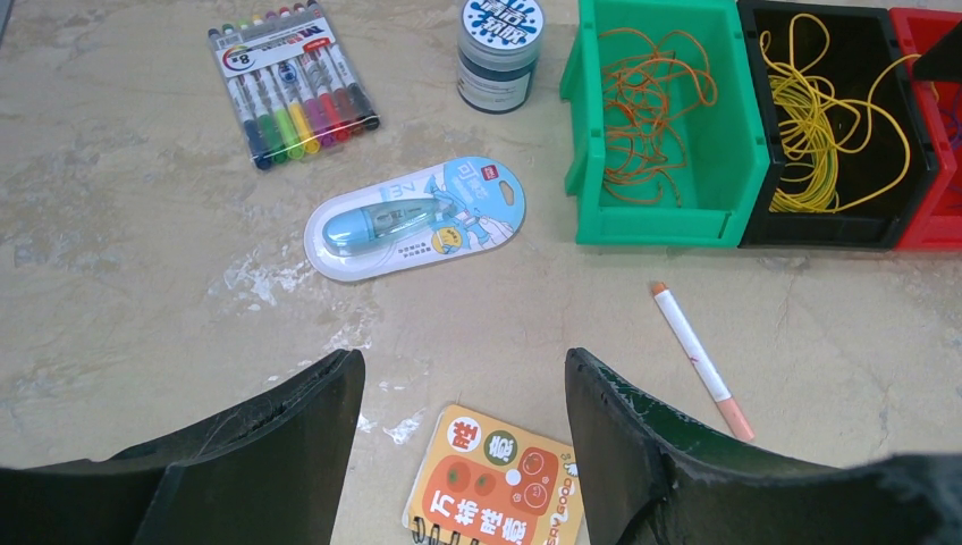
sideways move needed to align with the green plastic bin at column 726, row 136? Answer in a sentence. The arm's lateral step to align the jaws with the green plastic bin at column 726, row 136 is 0.182 m right.
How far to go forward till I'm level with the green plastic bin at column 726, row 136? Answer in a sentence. Ignoring sideways offset, the green plastic bin at column 726, row 136 is ahead of the fingertips along the gripper's pointing direction by 0.232 m.
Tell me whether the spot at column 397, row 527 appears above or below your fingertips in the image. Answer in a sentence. In the image, the spot at column 397, row 527 is below the fingertips.
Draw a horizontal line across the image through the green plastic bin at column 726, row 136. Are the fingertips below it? Yes.
